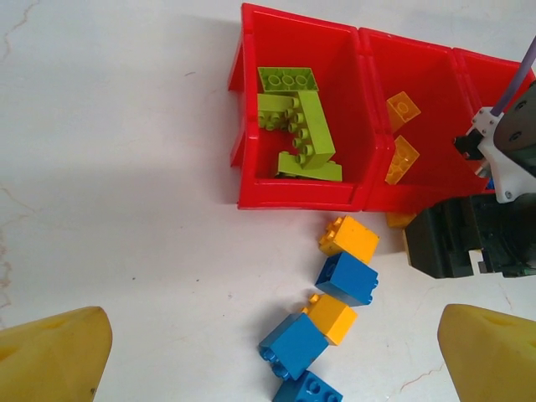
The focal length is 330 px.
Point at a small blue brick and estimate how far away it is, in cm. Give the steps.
Position in the image: (296, 342)
Opposite edges: (272, 366), (315, 326)
Size in the image = sqrt((315 - 272)^2 + (366 - 326)^2) = 59 px
Physical size ≈ 4.8 cm
Depth = focal length * physical size / size in the image = 330 * 4.8 / 59 = 26.8 cm
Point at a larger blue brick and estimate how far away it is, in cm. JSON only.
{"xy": [310, 389], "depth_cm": 22.8}
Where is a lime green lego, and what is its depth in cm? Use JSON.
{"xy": [330, 172], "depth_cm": 30.8}
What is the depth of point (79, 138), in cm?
28.7
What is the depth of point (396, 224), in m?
0.34
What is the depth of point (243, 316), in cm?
27.3
